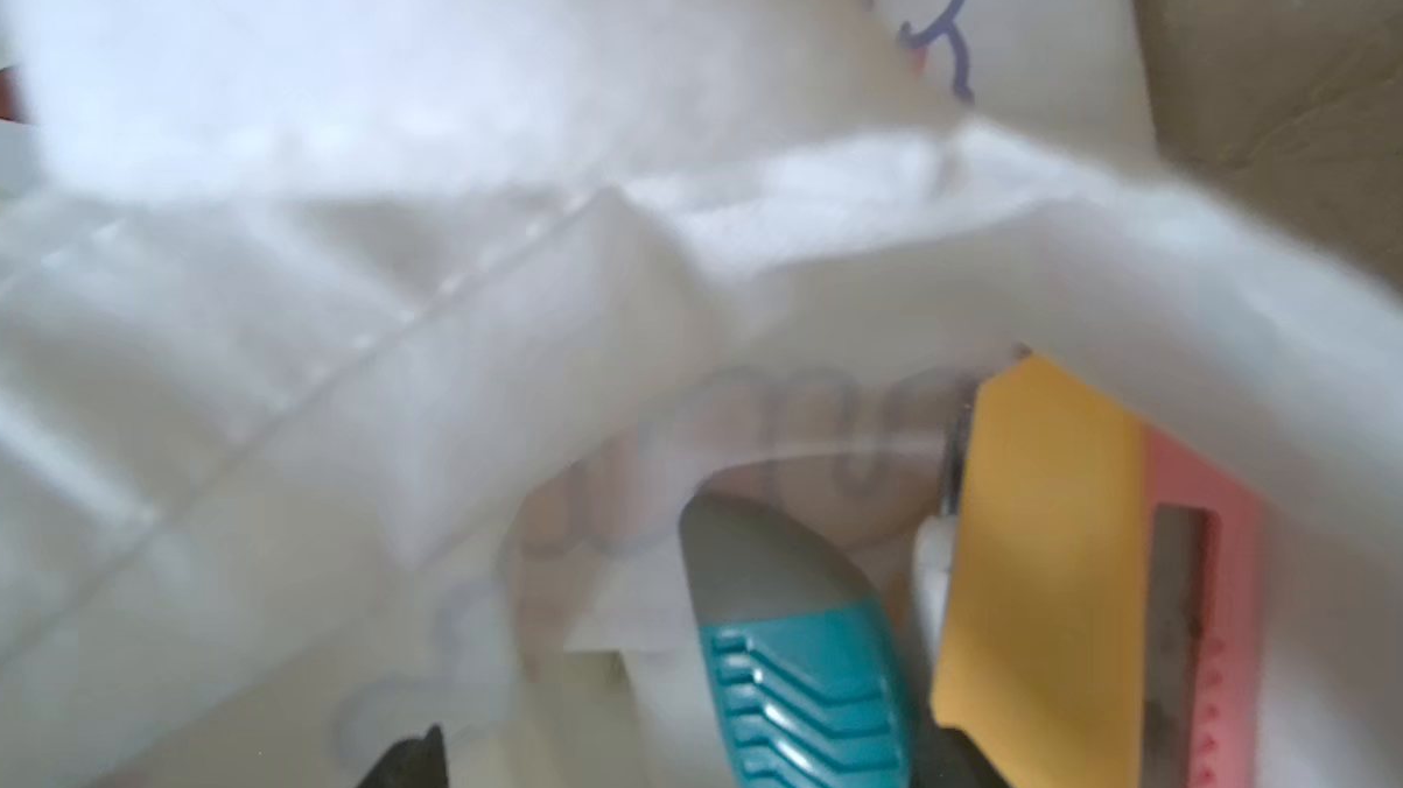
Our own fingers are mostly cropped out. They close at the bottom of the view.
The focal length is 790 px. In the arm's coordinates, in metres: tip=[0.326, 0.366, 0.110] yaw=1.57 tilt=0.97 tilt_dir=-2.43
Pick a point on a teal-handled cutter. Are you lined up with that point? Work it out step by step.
Teal-handled cutter: at (814, 730)
Where the gripper would land, going straight down: (867, 720)
Offset right in the image ≈ -0.009 m
Offset up in the image ≈ -0.003 m
Image right, in the arm's axes = (cos(yaw), sin(yaw)) = (cos(1.57), sin(1.57)) = (0.001, 1.000)
Image up, in the arm's axes = (-sin(yaw), cos(yaw)) = (-1.000, 0.001)
Move = offset right × image right + offset up × image up = -0.009 × (0.001, 1.000) + (-0.003) × (-1.000, 0.001) = (0.003, -0.009) m
New position = tip + move = (0.326, 0.366) + (0.003, -0.009) = (0.329, 0.357) m
Length of the move = √(0.003² + (-0.009)²) = 0.009 m
Lined up (within 0.02 m)? 0.009 < 0.02, so yes
